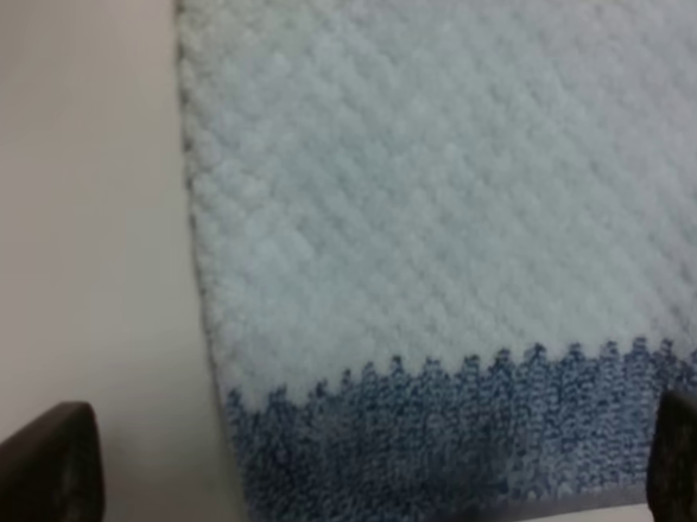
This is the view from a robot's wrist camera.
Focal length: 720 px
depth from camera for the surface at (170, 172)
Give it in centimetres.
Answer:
16.8 centimetres
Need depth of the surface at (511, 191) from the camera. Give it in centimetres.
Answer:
16.7 centimetres
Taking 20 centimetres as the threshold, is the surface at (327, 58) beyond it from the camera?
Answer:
no
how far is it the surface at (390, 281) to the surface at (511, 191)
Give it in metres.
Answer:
0.035 metres
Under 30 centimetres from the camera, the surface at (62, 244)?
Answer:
yes
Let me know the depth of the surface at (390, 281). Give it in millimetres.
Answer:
171 millimetres
